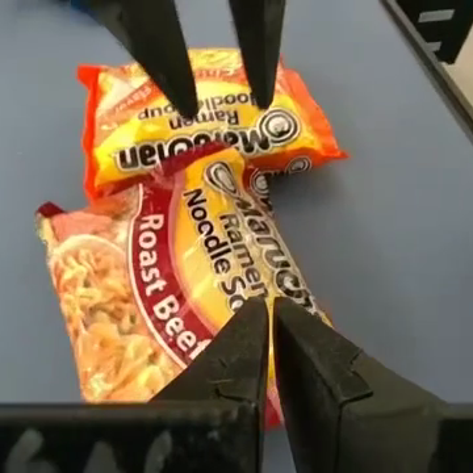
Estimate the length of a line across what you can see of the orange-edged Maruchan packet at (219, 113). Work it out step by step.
Physical size ≈ 13.2 cm
Opposite edges: (85, 130), (314, 101)
Size in the image = √((314 - 85)² + (130 - 101)²) = 231 px
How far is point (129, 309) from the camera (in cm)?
15.5
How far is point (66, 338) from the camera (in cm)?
19.4
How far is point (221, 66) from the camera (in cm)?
24.4
